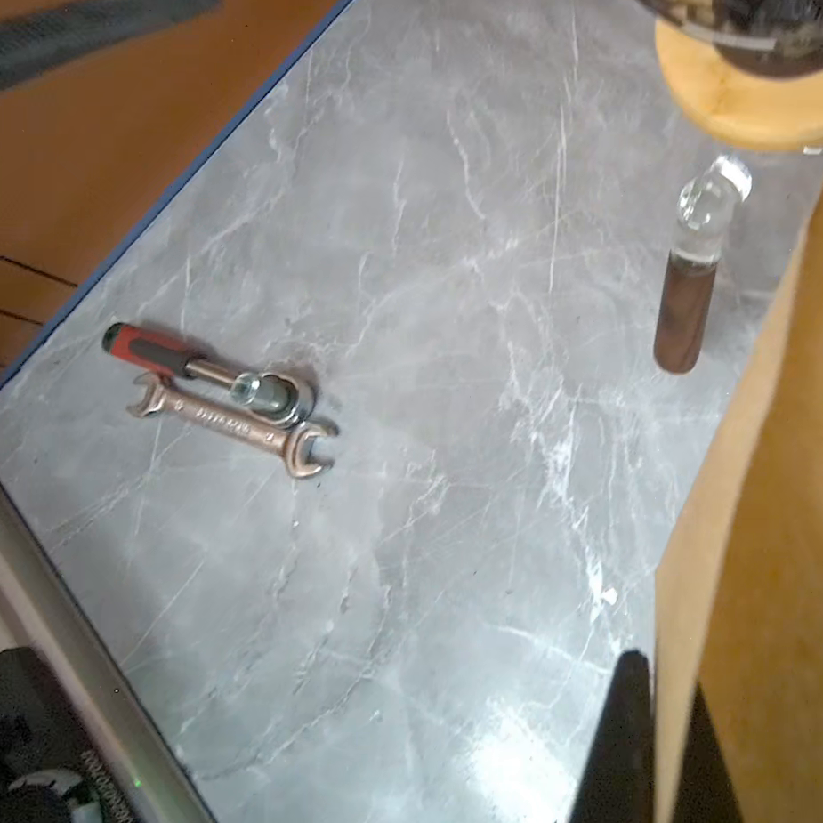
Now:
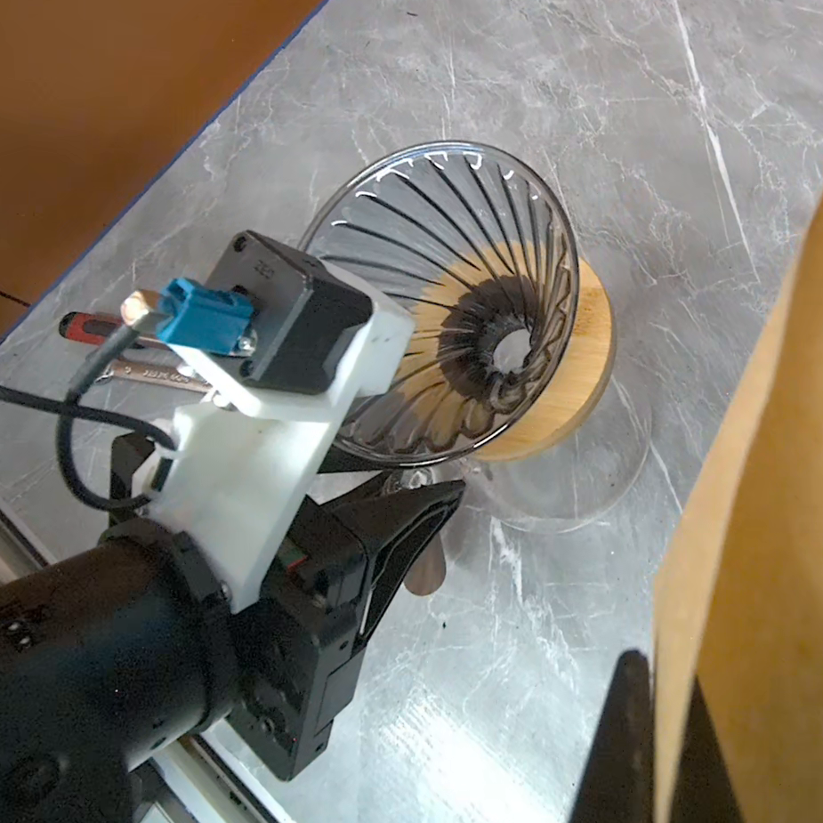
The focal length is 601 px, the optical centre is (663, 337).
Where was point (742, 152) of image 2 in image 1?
out of view
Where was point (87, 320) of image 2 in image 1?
[134, 337]
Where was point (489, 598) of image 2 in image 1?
hidden
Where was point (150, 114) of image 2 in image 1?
[208, 65]
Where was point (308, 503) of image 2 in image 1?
moved
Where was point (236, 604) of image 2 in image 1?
moved
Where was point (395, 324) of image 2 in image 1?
moved
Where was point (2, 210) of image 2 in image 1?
[39, 182]
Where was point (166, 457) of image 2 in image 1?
moved
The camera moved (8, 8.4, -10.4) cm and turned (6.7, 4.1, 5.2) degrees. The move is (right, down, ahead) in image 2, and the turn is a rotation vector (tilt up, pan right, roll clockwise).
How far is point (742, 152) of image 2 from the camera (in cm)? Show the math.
Same point in image 1: out of view, so can't triangulate
Depth by eye ≈ 44.1 cm
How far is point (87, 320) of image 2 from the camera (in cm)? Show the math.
Same point in image 1: (134, 337)
Lens distortion: small
Without the rotation = (134, 337) rotated by (-6.7, -4.1, -5.2) degrees = (51, 464)
Disparity in y = 464 - 320 = 144 px
Pixels from centre = 464 - 337 = 127 px
Depth = (focal length * move down - pixels from centre * move ahead) / disparity = (601 * 8.4 - 127 * (-10.4)) / 144 = (5048.4 - (-1320.8)) / 144 = 6369.2 / 144 = 44.2 cm
